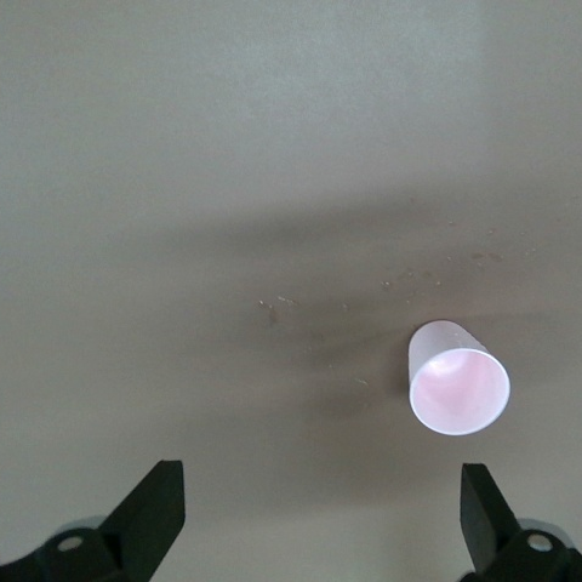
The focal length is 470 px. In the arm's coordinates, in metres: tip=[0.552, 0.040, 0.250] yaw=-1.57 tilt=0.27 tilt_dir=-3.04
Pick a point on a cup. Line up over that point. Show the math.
Cup: at (467, 400)
Spot straight below the gripper: (333, 264)
Error right in the image ≈ 0.111 m
Error up in the image ≈ -0.107 m
Image right, in the arm's axes = (cos(yaw), sin(yaw)) = (cos(-1.57), sin(-1.57)) = (0.001, -1.000)
Image up, in the arm's axes = (-sin(yaw), cos(yaw)) = (1.000, 0.001)
Move = error right * image right + error up * image up = 0.111 * (0.001, -1.000) + (-0.107) * (1.000, 0.001) = (-0.107, -0.111) m
New position = tip + move = (0.552, 0.040) + (-0.107, -0.111) = (0.445, -0.071) m
Length of the move = sqrt((-0.107)^2 + (-0.111)^2) = 0.154 m
Already lined up (within 0.02 m)? 0.154 >= 0.02, so no
